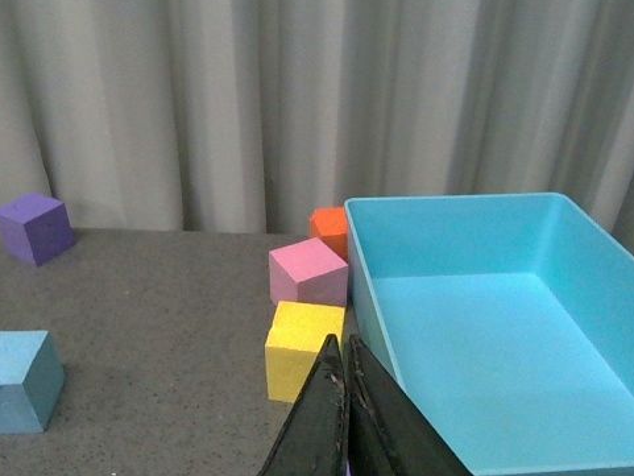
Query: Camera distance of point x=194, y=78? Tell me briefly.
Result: In this image, the depth of point x=194, y=78 is roughly 0.618 m.
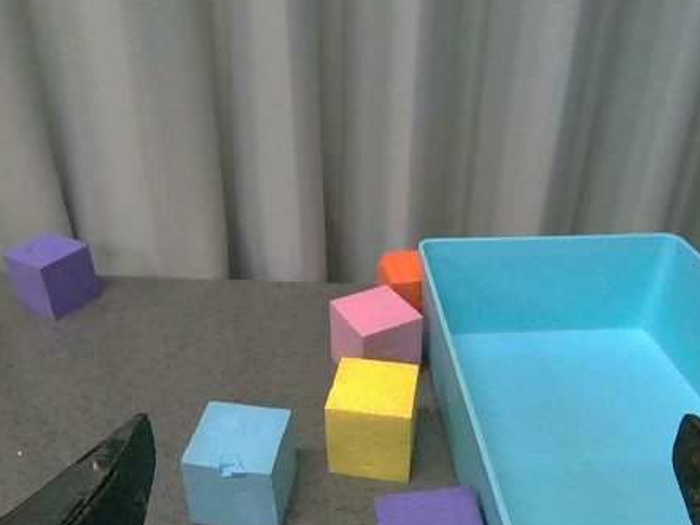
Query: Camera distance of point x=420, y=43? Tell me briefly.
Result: In this image, the depth of point x=420, y=43 is roughly 0.612 m.
